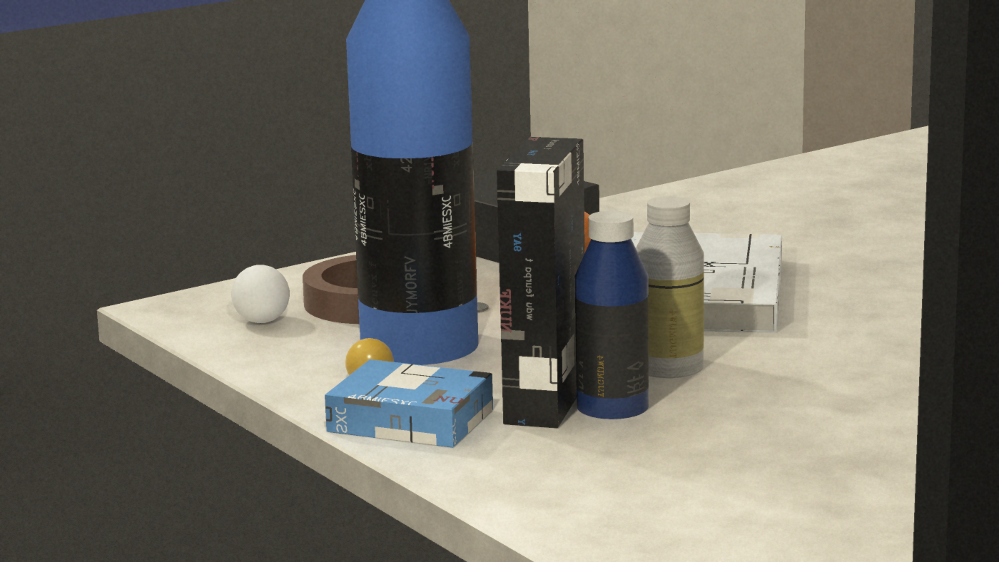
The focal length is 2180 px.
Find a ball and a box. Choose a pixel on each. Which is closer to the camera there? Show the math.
Ball: at (260, 294), depth ≈ 165.7 cm
Box: at (539, 277), depth ≈ 142.9 cm
Comparison: 142.9 < 165.7
Closer to the camera: box
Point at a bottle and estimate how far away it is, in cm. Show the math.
Pixel: (611, 322)
Edge pixels: (611, 210), (611, 419)
Span in the image = 419 − 210 = 209 px
Real span ≈ 14.1 cm
Depth = focal length × real span ÷ span in the image = 2180 × 14.1 ÷ 209 = 147.1 cm
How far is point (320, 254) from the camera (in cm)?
408.0
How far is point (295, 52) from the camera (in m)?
5.844
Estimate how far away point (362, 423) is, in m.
1.451
